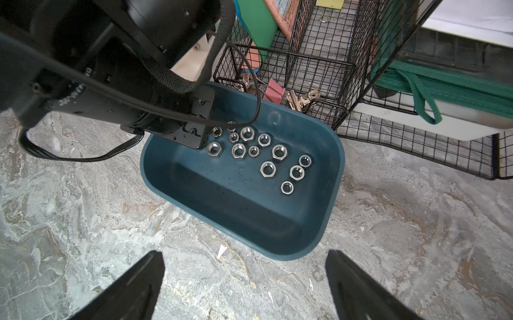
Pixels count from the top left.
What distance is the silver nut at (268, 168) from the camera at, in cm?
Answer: 28.4 centimetres
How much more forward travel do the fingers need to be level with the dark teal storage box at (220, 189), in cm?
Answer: 16.9 centimetres
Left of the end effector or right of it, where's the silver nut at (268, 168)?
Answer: right
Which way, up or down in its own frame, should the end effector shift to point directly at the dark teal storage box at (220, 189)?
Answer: down
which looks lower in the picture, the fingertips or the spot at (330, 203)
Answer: the fingertips
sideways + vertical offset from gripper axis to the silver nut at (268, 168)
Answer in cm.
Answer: 3.1 centimetres right and 5.3 centimetres down
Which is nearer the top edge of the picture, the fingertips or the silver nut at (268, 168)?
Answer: the silver nut at (268, 168)
